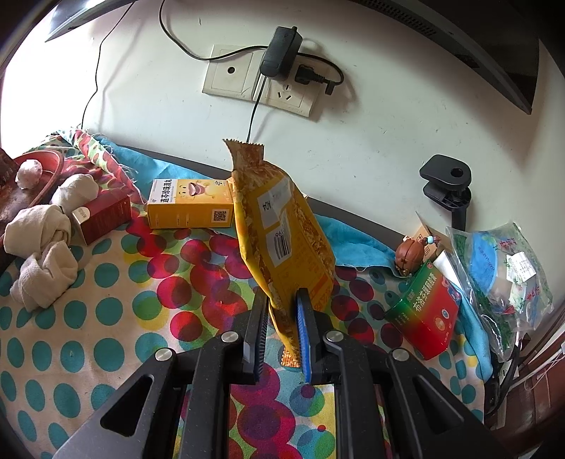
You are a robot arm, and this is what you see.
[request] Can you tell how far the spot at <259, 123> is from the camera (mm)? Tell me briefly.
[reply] The depth of the spot at <259, 123> is 287 millimeters.
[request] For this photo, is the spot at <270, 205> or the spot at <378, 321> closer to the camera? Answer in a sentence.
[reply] Weighing the spot at <270, 205> against the spot at <378, 321> for camera distance, the nearer is the spot at <270, 205>.
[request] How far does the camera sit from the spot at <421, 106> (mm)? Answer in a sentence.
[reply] Seen from the camera, the spot at <421, 106> lies at a depth of 223 millimeters.
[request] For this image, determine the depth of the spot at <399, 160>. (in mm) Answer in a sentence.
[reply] From the viewpoint of this photo, the spot at <399, 160> is 282 millimeters away.
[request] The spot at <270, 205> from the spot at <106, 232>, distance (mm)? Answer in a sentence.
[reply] The 3D distance between the spot at <270, 205> and the spot at <106, 232> comes to 177 millimeters.
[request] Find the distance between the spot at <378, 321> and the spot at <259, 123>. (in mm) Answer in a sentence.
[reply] Measured in 3D, the distance from the spot at <378, 321> to the spot at <259, 123> is 299 millimeters.
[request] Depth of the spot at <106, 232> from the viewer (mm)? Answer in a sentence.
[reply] From the viewpoint of this photo, the spot at <106, 232> is 163 millimeters away.
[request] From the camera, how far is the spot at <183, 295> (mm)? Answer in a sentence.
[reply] Relative to the camera, the spot at <183, 295> sits at a depth of 151 millimeters.
